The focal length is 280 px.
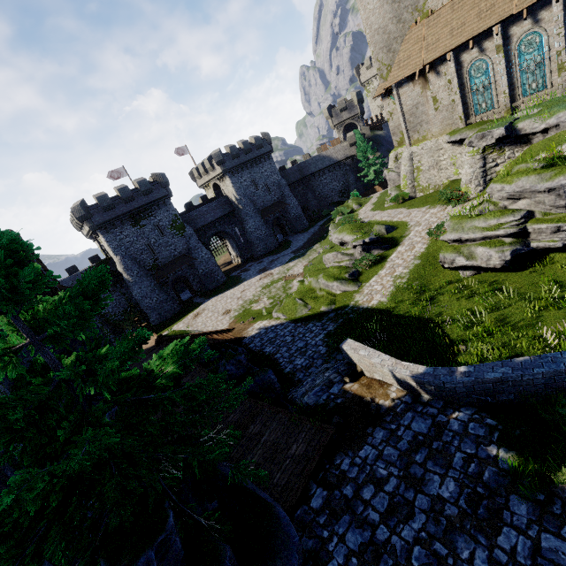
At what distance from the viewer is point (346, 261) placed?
21.1 metres

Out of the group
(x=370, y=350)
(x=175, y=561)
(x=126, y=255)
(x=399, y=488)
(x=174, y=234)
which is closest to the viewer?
(x=175, y=561)

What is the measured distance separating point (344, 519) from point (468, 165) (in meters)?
23.0

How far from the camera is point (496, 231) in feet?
42.2

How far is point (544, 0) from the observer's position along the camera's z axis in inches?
694

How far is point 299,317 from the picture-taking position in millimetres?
18312

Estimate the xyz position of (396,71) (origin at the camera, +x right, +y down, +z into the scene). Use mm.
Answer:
(10033, -18699, 24984)

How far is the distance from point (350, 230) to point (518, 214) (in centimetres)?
1207

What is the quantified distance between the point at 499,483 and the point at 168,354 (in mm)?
7114

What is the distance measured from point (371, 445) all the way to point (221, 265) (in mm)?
51449

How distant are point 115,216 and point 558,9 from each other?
41.9 m

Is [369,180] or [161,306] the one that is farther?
[369,180]

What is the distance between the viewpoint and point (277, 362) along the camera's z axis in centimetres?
1498

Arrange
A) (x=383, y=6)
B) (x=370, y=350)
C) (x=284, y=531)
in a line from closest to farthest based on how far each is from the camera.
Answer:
(x=284, y=531), (x=370, y=350), (x=383, y=6)

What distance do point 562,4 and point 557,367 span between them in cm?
2415

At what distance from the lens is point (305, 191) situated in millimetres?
55312

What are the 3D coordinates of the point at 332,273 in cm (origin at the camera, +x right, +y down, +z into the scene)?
(346, -65, 1995)

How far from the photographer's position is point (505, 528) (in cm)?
474

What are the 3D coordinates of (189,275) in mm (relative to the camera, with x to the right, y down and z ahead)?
(-13486, -1087, 40906)

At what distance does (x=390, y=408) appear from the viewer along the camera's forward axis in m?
7.59

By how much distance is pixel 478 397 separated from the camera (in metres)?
6.69

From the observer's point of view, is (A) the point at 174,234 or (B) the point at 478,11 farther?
(A) the point at 174,234

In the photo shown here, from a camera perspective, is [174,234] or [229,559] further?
[174,234]
